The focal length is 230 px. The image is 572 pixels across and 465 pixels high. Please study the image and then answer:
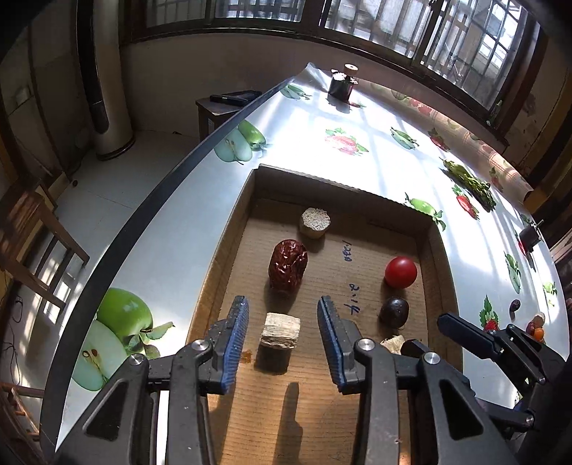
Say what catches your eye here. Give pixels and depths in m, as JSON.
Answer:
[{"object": "red jujube", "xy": [287, 265], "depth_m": 0.158}, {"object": "shallow cardboard tray", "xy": [440, 253], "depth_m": 0.188}, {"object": "table", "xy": [321, 118], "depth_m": 0.375}, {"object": "dark jar", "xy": [342, 85], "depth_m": 0.440}, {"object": "dark round fruit", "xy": [394, 312], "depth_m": 0.155}, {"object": "red tomato", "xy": [400, 272], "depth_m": 0.173}]

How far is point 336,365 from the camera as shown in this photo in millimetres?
73

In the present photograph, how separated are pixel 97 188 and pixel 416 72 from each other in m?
2.04

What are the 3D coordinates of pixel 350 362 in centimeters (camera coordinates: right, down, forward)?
(2.4, 4.7, 7.0)

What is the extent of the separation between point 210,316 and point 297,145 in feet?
0.83

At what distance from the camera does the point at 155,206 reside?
0.625ft

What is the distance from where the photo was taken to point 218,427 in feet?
0.33

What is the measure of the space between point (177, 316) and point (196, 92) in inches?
58.29

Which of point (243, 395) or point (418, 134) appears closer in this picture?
point (243, 395)

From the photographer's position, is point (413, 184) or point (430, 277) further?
point (413, 184)

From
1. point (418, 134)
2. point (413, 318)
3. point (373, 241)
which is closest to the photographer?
point (413, 318)

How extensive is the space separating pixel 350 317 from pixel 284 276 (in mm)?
64

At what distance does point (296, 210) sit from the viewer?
0.22 metres

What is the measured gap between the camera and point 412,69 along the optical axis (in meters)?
0.82

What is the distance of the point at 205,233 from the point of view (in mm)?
184

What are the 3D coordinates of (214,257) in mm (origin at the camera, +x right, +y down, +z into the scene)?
(-47, 16, 141)

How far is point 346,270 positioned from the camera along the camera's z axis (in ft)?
0.62

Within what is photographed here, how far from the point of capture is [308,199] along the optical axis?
21.5cm
